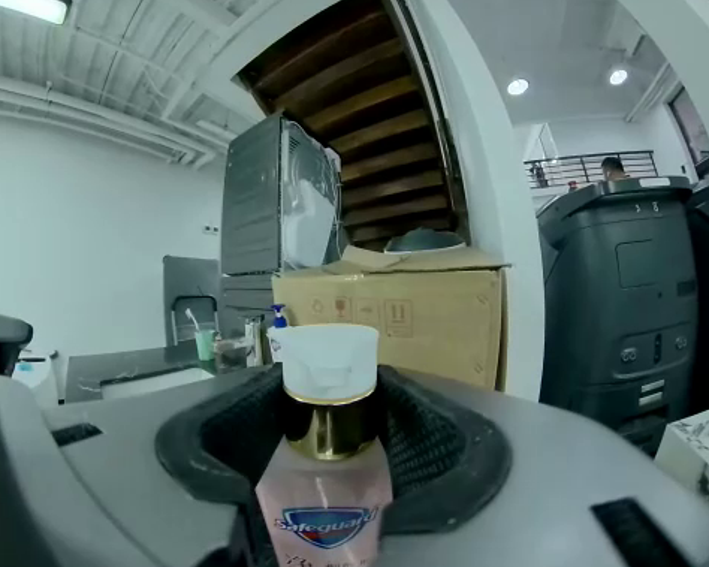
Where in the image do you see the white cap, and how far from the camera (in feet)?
(329,362), 0.3 feet
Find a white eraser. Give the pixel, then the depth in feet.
This image doesn't seem to have a white eraser in it.
